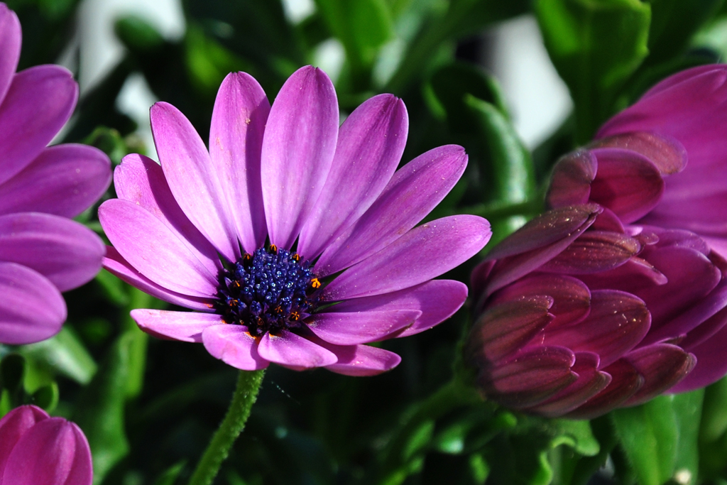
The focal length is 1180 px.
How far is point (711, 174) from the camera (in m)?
0.178
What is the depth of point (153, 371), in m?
0.243
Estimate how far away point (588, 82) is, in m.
0.222
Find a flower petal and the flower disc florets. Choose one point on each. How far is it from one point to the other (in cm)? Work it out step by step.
Flower petal: pixel (297, 151), depth ≈ 15.6 cm
Flower disc florets: pixel (268, 291), depth ≈ 16.9 cm
Gap across the image ≈ 2.0 cm
Depth gap = 16.9 - 15.6 = 1.3 cm
Straight-line distance = sqrt(gap across the image^2 + depth gap^2) = sqrt(2.0^2 + 1.3^2) = 2.4 cm
